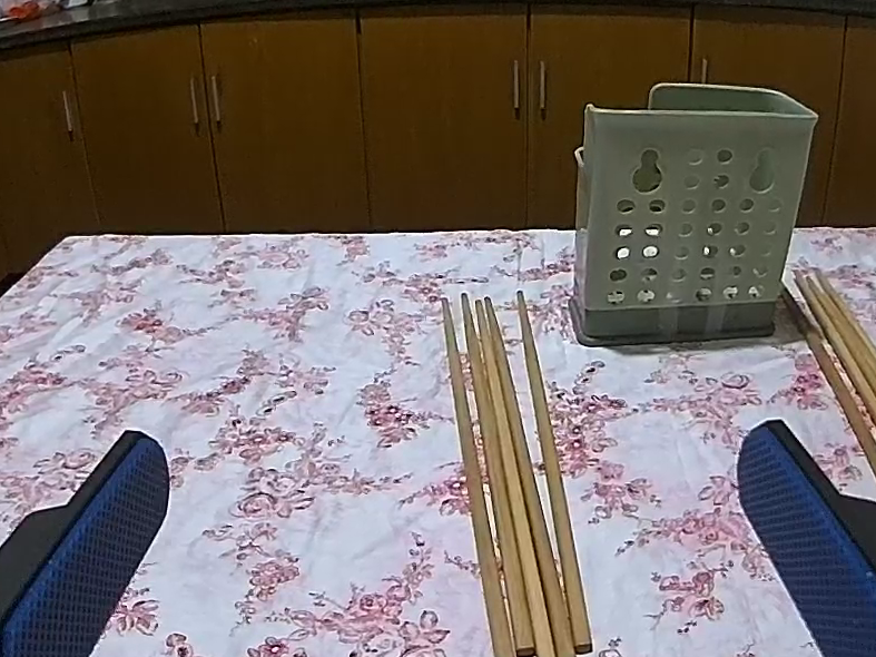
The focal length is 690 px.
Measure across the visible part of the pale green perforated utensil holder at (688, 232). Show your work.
Actual size ≈ 15.7 cm
Edge pixels: (689, 341), (698, 84)
Apparent size = √((698 - 689)² + (341 - 84)²) = 257 px
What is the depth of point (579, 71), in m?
1.506
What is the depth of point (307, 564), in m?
0.254
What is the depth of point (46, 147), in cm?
159.6
